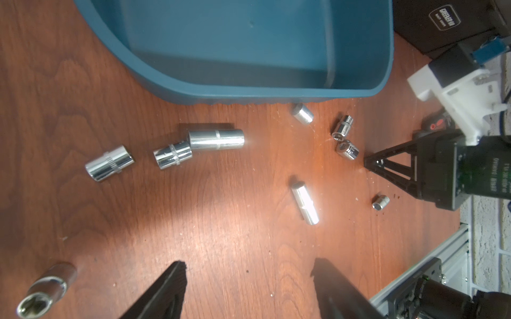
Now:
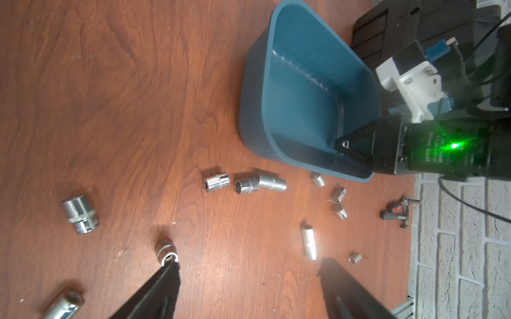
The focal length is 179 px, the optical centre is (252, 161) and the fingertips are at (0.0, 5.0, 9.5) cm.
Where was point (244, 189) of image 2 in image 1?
[165, 161]
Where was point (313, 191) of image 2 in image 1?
[299, 133]
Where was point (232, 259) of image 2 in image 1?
[186, 256]
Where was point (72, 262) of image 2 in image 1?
out of view
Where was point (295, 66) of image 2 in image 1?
out of view
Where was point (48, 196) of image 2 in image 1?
out of view
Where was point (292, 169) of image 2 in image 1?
[257, 109]
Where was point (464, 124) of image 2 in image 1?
out of view
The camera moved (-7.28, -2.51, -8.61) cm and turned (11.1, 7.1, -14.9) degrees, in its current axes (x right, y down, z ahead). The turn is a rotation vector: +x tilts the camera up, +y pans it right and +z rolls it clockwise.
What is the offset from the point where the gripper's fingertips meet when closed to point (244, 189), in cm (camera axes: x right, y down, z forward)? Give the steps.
Match in image 1: (165, 161)
Lens distortion: small
Corrected for the turn = (165, 161) rotated by (-11.1, -7.1, 14.9) degrees = (134, 170)
Disparity in x = 134 - 244 = -110 px
Pixels from centre = 134 - 252 = -118 px
Depth = (focal length × move right - pixels from centre × move ahead) / disparity = (179 × (-7.28) - (-118) × (-8.61)) / (-110) = (-1303.12 - 1015.98) / (-110) = -2319.1 / (-110) = 21.1 cm
Right of the camera ≈ -1.0 cm
Down from the camera ≈ 3.1 cm
From the fingertips = (right, down, depth) - fingertips = (-1.0, 3.1, 21.1) - (0.0, 5.0, 9.5) = (-1.0, -1.9, 11.6) cm
Between the fingers? no
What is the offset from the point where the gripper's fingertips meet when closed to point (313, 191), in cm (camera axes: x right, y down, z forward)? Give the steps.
Match in image 1: (299, 133)
Lens distortion: small
Corrected for the turn = (299, 133) rotated by (-11.1, -7.1, 14.9) degrees = (277, 178)
Disparity in x = 277 - 313 = -36 px
Pixels from centre = 277 - 252 = 25 px
Depth = (focal length × move right - pixels from centre × move ahead) / disparity = (179 × (-7.28) - 25 × (-8.61)) / (-36) = (-1303.12 - (-215.25)) / (-36) = -1087.87 / (-36) = 30.2 cm
Right of the camera ≈ 10.2 cm
Down from the camera ≈ 4.7 cm
From the fingertips = (right, down, depth) - fingertips = (10.2, 4.7, 30.2) - (0.0, 5.0, 9.5) = (10.2, -0.3, 20.7) cm
Between the fingers? no
